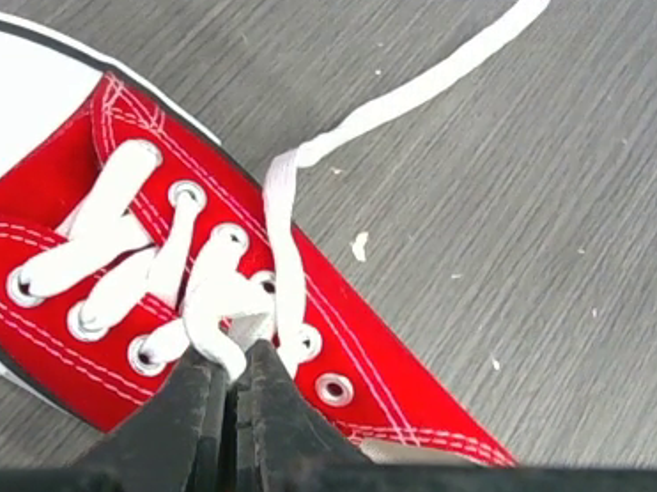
depth at point [581, 360] ... 11 inches
depth at point [447, 218] ... 11 inches
depth at point [521, 402] ... 11 inches
depth at point [420, 112] ... 11 inches
depth at point [57, 259] ... 7 inches
depth at point [530, 361] ... 11 inches
point [429, 108] range from camera ... 11 inches
point [521, 402]–point [447, 218] distance ... 3 inches
